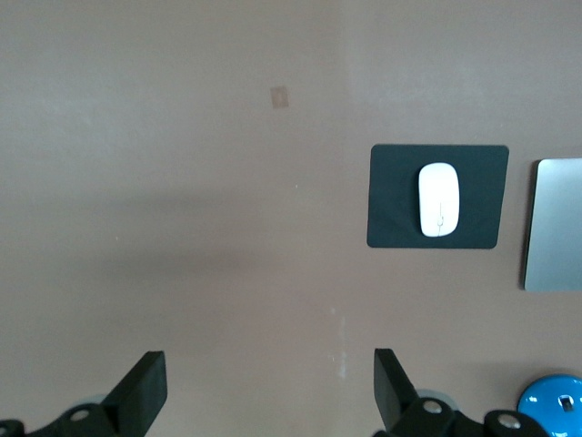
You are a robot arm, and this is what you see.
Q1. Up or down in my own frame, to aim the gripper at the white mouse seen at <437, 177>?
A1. up

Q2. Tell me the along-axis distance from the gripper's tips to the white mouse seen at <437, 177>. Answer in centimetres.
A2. 37.1 cm

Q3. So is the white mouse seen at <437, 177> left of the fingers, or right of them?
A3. right

